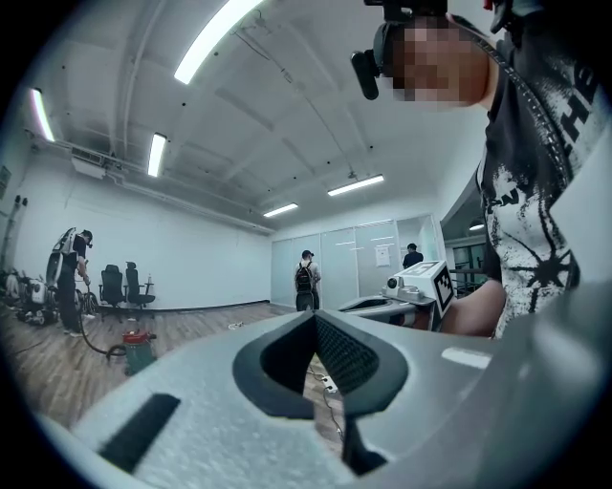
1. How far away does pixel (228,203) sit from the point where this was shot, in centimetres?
about 434.6 cm
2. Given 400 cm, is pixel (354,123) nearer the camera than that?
yes
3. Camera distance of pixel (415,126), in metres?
about 2.072 m
